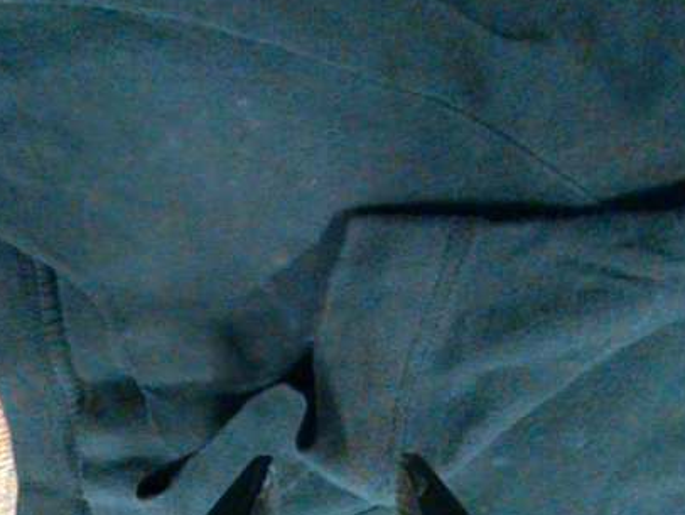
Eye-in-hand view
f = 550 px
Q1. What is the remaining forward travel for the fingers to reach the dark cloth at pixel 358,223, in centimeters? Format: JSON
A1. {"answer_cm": 4.3}

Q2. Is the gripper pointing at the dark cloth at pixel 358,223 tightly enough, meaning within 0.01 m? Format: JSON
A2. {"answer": false}

